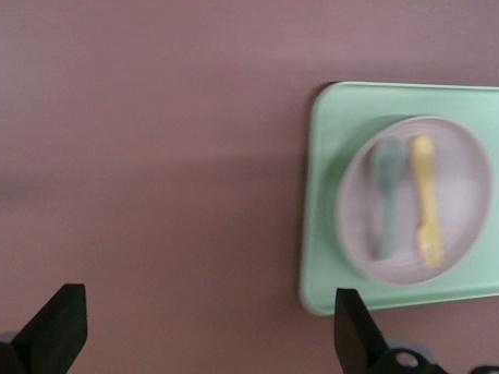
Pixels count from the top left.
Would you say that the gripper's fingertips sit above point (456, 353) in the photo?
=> Yes.
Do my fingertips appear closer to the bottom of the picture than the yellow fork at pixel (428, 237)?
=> Yes.
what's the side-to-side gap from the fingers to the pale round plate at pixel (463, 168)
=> 27.3 cm right, approximately.
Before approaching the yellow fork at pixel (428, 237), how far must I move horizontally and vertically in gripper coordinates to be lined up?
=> To center the yellow fork at pixel (428, 237) on the tool axis, the gripper moves 23.2 cm right and 6.5 cm down.
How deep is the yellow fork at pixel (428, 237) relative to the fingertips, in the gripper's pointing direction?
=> The yellow fork at pixel (428, 237) is 32.1 cm ahead.
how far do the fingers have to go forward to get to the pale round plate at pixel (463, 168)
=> Estimated 32.9 cm.
